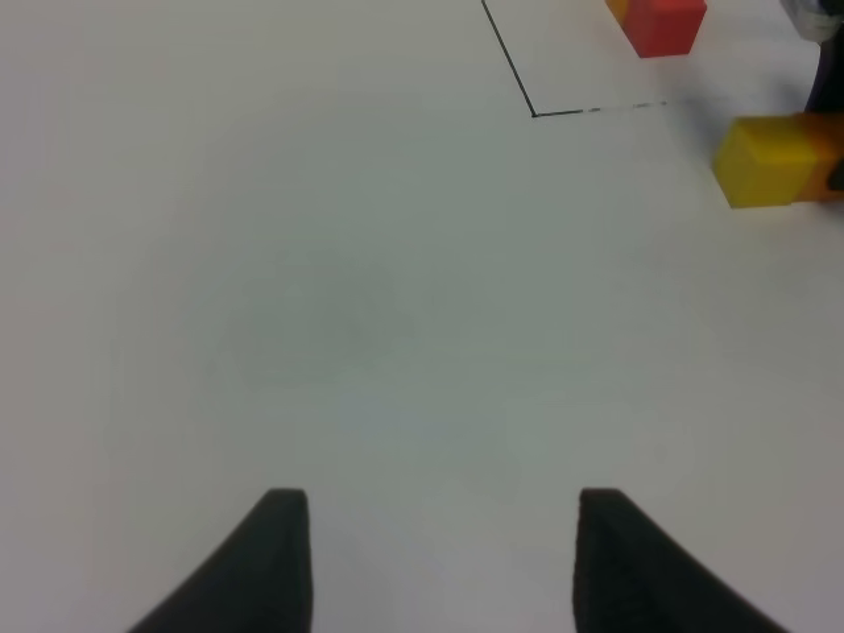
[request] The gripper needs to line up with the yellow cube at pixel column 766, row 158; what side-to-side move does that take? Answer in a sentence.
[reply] It's 19.8 cm to the right.
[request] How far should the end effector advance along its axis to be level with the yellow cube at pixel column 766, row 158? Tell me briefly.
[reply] Looks like 37.2 cm.
